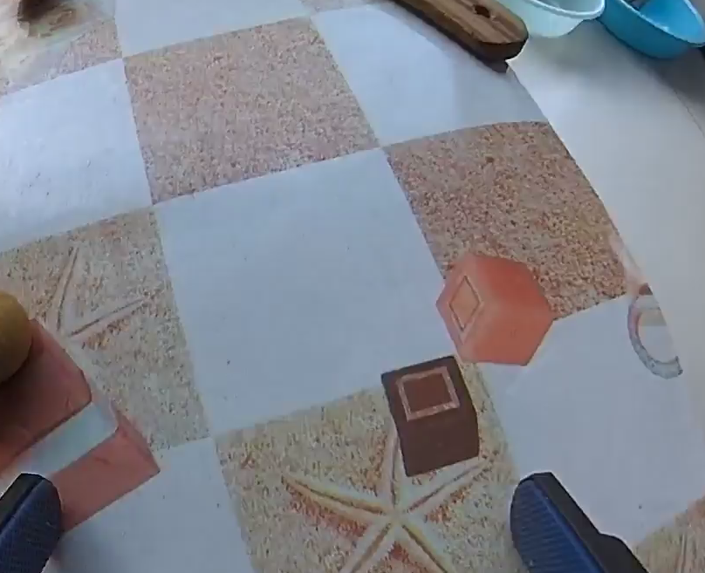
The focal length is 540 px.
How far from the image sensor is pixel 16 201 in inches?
5.74

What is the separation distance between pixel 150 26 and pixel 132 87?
3.8 cm

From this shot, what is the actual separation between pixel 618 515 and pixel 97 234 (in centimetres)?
16.5

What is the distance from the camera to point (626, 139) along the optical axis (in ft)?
1.248

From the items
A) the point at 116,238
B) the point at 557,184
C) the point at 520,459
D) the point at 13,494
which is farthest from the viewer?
the point at 557,184

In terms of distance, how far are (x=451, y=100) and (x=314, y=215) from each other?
73 millimetres

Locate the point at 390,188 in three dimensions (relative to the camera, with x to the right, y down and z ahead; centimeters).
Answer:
(1.2, -3.0, 16.3)

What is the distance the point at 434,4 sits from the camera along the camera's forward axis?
0.197m

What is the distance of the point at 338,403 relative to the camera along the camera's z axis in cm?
12.9

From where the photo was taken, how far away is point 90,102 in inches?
6.57

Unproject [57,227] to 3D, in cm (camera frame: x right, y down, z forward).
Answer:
(-8.8, -1.9, 14.4)

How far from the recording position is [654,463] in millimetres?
128

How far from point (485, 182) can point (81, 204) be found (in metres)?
0.128

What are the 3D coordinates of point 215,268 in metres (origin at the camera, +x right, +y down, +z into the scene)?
(-0.038, -0.005, 0.146)

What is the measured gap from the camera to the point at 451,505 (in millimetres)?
117

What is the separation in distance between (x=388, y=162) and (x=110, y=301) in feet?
0.310

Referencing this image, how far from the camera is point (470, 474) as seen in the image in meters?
0.122

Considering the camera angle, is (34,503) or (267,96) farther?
(267,96)

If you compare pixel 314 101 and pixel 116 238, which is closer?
pixel 116 238

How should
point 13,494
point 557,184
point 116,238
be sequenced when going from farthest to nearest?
1. point 557,184
2. point 116,238
3. point 13,494

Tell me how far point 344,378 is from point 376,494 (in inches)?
1.19

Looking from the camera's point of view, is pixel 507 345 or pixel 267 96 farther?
pixel 267 96

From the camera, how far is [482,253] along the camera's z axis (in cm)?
15.6
